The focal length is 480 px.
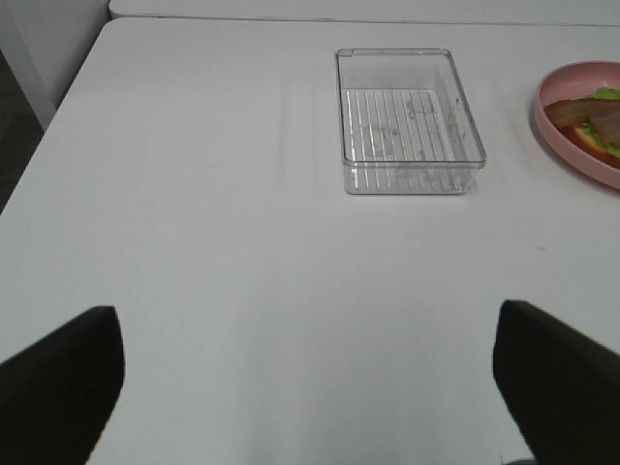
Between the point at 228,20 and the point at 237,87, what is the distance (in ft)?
0.521

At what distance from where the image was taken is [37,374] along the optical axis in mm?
86

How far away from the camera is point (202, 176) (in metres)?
0.490

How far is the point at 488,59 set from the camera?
63.5cm

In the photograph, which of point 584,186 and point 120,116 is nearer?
point 584,186

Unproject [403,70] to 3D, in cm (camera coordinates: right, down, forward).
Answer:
(11.5, -17.0, 57.8)

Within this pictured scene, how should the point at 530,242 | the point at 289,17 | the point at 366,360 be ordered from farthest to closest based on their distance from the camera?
the point at 289,17 > the point at 530,242 > the point at 366,360

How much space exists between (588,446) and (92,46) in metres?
0.732

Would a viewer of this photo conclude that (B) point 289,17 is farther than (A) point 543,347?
Yes

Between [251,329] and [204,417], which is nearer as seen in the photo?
[204,417]

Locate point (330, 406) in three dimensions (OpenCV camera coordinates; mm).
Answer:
(16, 139, 342)

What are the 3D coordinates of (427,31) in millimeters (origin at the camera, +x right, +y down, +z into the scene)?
(169, -254, 679)

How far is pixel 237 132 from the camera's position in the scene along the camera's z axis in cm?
53.6

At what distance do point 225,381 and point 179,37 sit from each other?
489 mm

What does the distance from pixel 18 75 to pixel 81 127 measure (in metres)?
0.103

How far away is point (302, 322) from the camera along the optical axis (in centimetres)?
38.5

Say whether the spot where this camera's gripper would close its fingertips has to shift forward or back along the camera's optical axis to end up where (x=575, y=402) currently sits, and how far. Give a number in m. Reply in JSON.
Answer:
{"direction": "back", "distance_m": 0.030}

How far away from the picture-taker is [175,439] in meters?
0.327

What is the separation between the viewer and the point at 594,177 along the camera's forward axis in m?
0.482

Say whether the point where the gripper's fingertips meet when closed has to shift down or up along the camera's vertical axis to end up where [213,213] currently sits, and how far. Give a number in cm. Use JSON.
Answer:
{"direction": "up", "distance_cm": 2.9}

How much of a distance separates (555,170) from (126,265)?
43.5cm

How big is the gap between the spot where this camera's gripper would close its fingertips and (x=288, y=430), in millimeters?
242

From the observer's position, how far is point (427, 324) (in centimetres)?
38.6

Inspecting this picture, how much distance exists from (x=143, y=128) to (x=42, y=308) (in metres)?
0.228

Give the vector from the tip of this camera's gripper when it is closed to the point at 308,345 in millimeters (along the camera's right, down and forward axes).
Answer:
(0, 73, 251)

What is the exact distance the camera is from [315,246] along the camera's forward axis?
43.5 cm

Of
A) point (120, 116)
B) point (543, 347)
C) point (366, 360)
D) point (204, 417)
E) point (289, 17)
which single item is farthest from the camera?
point (289, 17)
